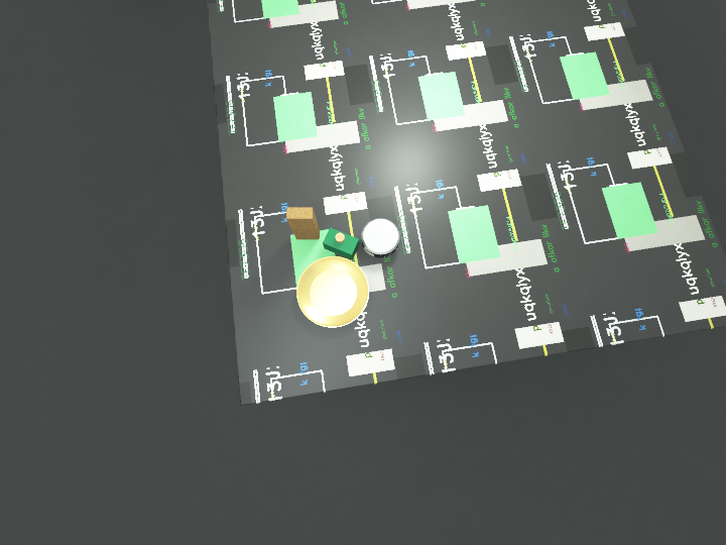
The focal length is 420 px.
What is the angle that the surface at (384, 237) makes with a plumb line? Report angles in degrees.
90
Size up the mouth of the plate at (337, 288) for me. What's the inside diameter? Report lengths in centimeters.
15
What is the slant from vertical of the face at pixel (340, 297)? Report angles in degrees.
90
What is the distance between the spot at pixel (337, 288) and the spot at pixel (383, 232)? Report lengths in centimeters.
16
